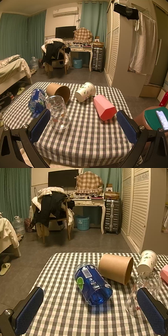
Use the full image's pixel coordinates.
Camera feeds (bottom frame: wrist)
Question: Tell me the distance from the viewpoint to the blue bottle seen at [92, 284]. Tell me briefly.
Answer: It's about 24.1 centimetres away.

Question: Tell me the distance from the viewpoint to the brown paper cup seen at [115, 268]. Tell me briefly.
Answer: It's about 29.3 centimetres away.

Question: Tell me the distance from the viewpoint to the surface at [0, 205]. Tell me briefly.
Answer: It's about 246.6 centimetres away.

